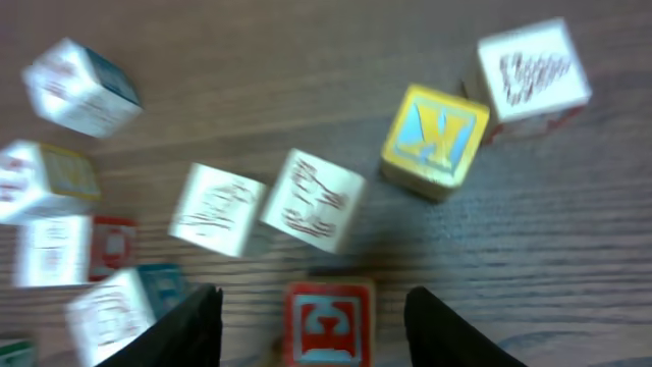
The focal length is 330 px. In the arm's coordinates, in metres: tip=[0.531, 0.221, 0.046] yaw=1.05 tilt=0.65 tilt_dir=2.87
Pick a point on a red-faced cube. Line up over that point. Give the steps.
Red-faced cube: at (328, 325)
Spot straight below the gripper: (332, 294)
Offset right in the image ≈ -0.001 m
Offset up in the image ≈ -0.010 m
Image right, in the arm's axes = (cos(yaw), sin(yaw)) = (cos(1.05), sin(1.05)) = (0.498, 0.867)
Image up, in the arm's axes = (-sin(yaw), cos(yaw)) = (-0.867, 0.498)
Move = offset right × image right + offset up × image up = -0.001 × (0.498, 0.867) + (-0.010) × (-0.867, 0.498) = (0.008, -0.006) m
Goal = tip + move = (0.531, 0.221) + (0.008, -0.006) = (0.539, 0.215) m
Length of the move = √(0.008² + (-0.006)²) = 0.010 m
Lined up before the move (within 0.02 m)? 0.010 < 0.02, so yes
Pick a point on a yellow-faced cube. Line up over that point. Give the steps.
Yellow-faced cube: at (436, 140)
Spot straight below the gripper: (332, 294)
Offset right in the image ≈ 0.038 m
Offset up in the image ≈ 0.053 m
Image right, in the arm's axes = (cos(yaw), sin(yaw)) = (cos(1.05), sin(1.05)) = (0.498, 0.867)
Image up, in the arm's axes = (-sin(yaw), cos(yaw)) = (-0.867, 0.498)
Move = offset right × image right + offset up × image up = 0.038 × (0.498, 0.867) + 0.053 × (-0.867, 0.498) = (-0.027, 0.059) m
Goal = tip + move = (0.531, 0.221) + (-0.027, 0.059) = (0.504, 0.280) m
Length of the move = √((-0.027)² + 0.059²) = 0.065 m
Lined up before the move (within 0.02 m)? 0.065 ≥ 0.02, so no
